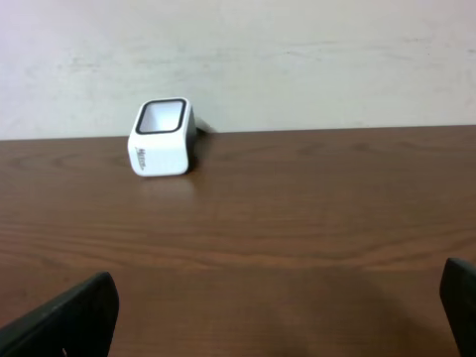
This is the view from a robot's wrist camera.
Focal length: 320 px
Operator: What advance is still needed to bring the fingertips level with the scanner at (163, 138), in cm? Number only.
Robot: 38.0
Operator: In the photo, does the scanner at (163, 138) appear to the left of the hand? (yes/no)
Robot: yes
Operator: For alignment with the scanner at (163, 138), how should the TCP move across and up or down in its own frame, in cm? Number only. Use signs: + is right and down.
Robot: [-16.0, 7.3]
